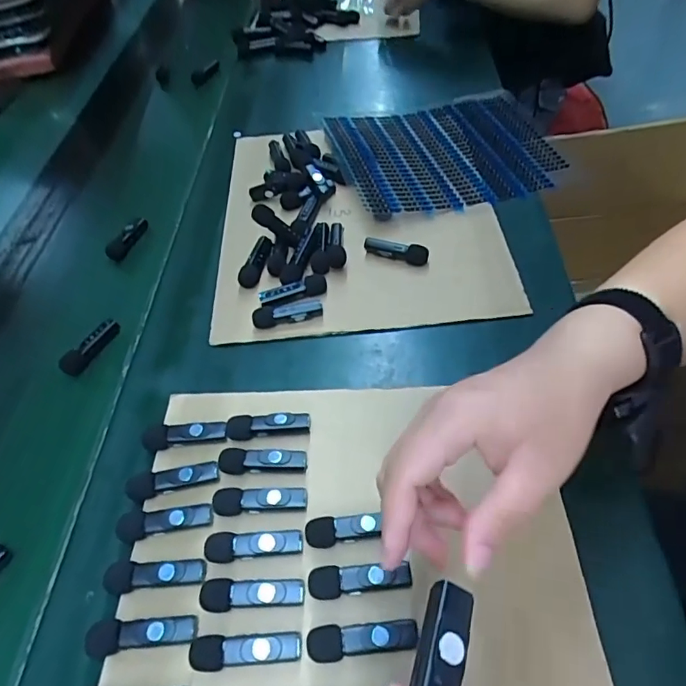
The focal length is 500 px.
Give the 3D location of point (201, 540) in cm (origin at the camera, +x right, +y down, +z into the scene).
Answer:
(-9.8, 13.7, 34.8)

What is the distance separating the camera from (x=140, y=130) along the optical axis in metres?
0.988

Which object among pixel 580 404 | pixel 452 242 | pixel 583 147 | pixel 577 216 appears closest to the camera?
pixel 580 404

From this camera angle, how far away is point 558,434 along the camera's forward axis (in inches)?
9.33

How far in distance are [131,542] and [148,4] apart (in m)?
1.463

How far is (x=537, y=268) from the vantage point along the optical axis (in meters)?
0.477

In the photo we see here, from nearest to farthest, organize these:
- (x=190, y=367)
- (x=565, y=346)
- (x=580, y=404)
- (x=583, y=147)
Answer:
(x=580, y=404) → (x=565, y=346) → (x=190, y=367) → (x=583, y=147)

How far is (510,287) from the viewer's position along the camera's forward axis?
0.467 metres

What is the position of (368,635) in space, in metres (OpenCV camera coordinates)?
(0.015, 0.172, 0.295)

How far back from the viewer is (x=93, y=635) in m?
0.306

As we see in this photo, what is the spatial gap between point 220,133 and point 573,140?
0.504m

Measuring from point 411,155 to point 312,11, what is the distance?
464 mm

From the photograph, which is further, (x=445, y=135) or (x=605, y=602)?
(x=445, y=135)

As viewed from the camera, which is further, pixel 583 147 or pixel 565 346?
pixel 583 147

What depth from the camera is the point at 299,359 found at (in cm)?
44.5

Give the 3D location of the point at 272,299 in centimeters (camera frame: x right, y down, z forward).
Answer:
(-6.6, -4.1, 46.6)

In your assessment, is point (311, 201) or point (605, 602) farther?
point (311, 201)

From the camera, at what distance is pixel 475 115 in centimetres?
64.9

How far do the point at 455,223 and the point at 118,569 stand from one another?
0.429 metres

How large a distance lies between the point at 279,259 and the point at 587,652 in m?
0.390

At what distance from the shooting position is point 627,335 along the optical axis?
0.892 feet

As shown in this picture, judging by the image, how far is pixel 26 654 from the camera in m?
0.326

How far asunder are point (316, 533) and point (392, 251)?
280 mm
